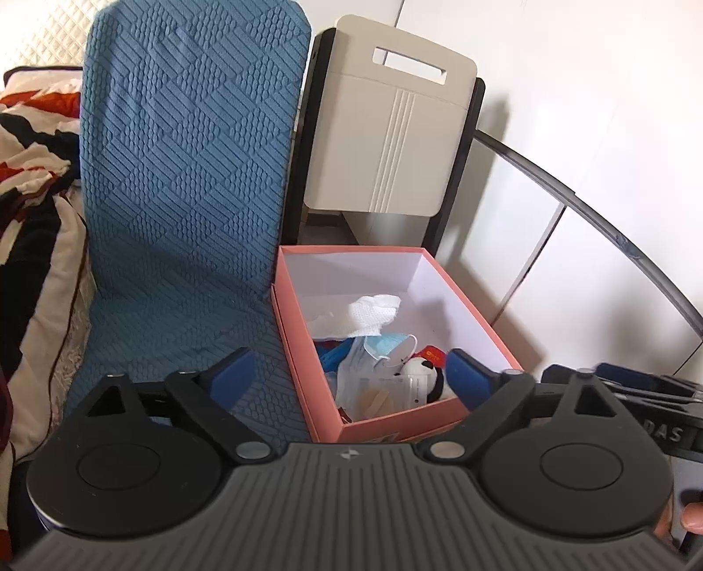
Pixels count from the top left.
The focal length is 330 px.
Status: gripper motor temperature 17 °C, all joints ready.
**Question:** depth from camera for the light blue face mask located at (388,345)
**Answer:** It's 18.5 inches away.

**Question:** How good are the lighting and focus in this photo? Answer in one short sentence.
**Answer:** The scene is brightly lit and mostly clear, with soft shadows on the white wall.

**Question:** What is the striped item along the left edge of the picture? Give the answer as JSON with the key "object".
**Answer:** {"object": "striped fabric"}

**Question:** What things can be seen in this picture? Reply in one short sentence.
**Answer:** There is a pink box holding a face mask and other small items, a blue quilted cover, a beige plastic panel, striped fabric, a curved dark rail and a black gripper.

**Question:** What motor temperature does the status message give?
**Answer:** 17 °C

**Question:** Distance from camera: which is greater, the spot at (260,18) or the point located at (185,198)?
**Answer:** The point located at (185,198), it's more distant.

